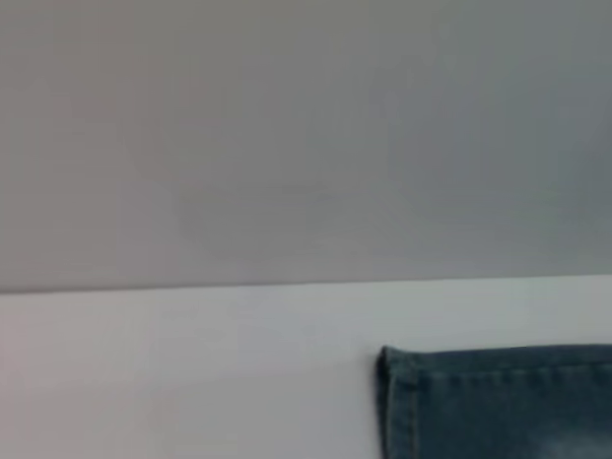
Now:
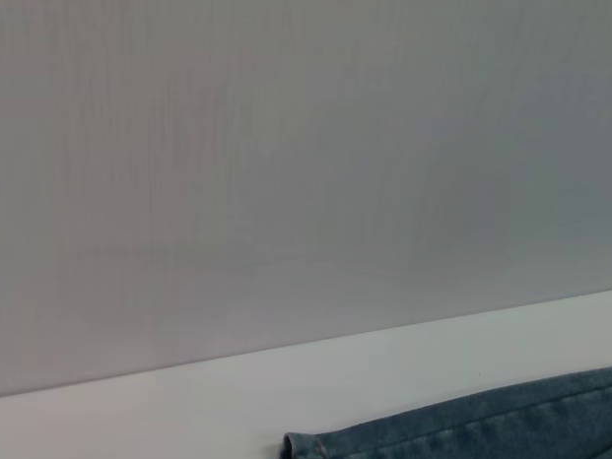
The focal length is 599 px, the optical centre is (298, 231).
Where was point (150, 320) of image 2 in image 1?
[331, 244]
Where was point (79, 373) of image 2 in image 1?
[271, 278]
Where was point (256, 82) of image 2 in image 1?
[452, 65]
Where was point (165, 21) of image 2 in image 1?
[394, 17]
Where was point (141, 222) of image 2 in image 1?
[342, 167]
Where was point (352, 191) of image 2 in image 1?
[511, 158]
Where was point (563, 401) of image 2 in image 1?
out of view
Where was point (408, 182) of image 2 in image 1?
[561, 154]
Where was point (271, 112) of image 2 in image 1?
[459, 90]
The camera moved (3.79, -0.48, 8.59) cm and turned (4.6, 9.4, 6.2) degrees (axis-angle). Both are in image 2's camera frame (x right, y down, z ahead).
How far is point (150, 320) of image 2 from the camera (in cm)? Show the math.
In image 1: (331, 244)
Lens distortion: small
With the camera's turn undone = (331, 244) rotated by (-4.6, -9.4, -6.2) degrees = (236, 294)
Disparity in x = 236 - 150 = 86 px
Pixels from centre = 236 - 298 = -62 px
Depth = (focal length * move right - pixels from centre * move ahead) / disparity = (599 * 3.79 - (-62) * 8.59) / 86 = (2270.21 - (-532.58)) / 86 = 2802.79 / 86 = 32.6 cm
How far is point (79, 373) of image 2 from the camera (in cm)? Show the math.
In image 1: (271, 278)
Lens distortion: small
With the camera's turn undone = (271, 278) rotated by (-4.6, -9.4, -6.2) degrees = (178, 336)
Disparity in x = 178 - 79 = 99 px
Pixels from centre = 178 - 298 = -120 px
Depth = (focal length * move right - pixels from centre * move ahead) / disparity = (599 * 3.79 - (-120) * 8.59) / 99 = (2270.21 - (-1030.8)) / 99 = 3301.01 / 99 = 33.3 cm
